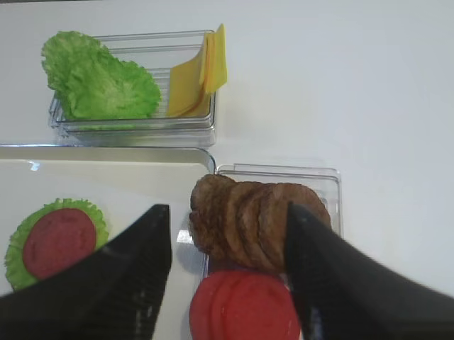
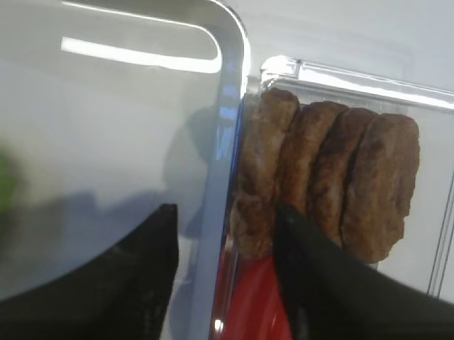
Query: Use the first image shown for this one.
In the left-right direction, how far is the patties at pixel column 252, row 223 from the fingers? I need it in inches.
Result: Right by 1.0 in.
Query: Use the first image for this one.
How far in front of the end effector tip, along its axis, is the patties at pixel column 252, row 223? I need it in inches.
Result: Approx. 7.5 in.
